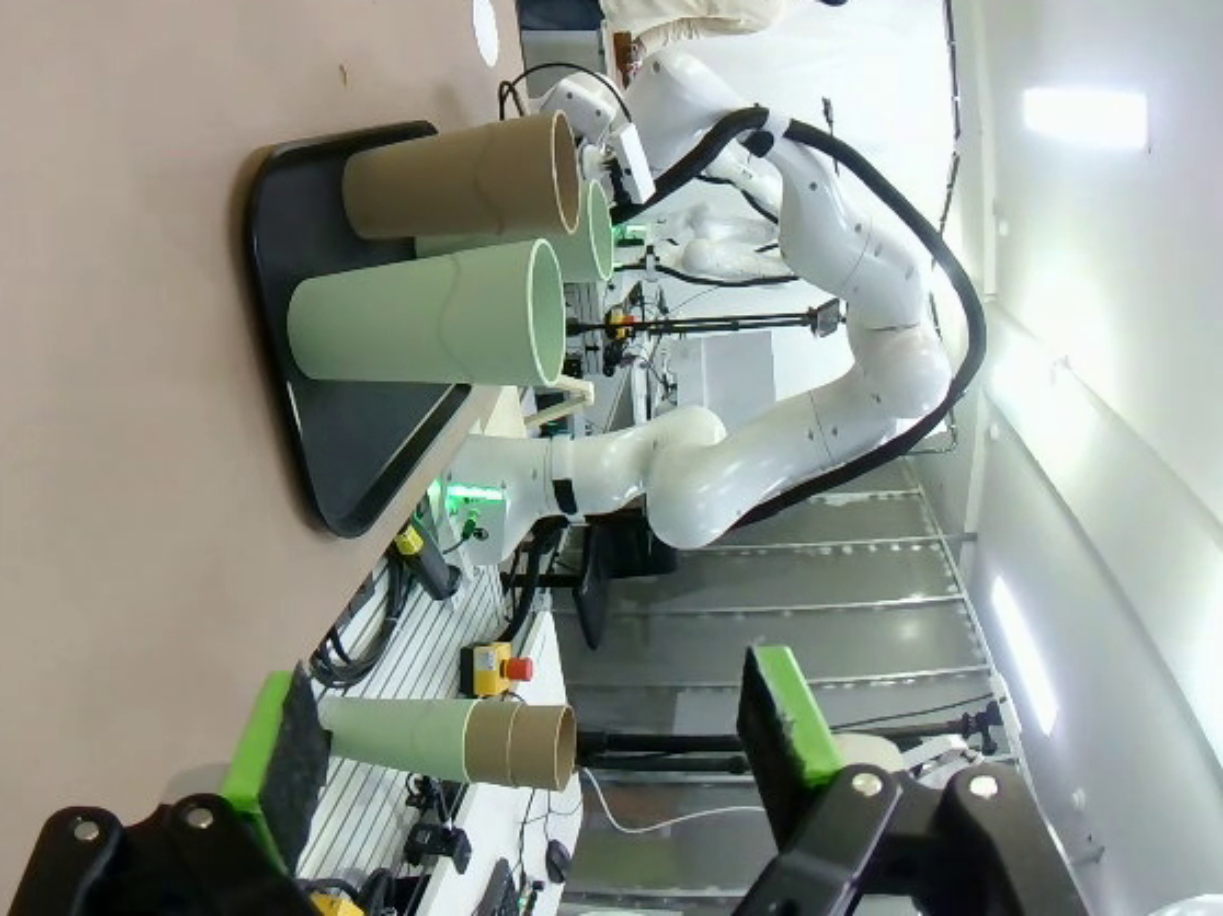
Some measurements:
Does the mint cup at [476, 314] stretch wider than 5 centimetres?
Yes

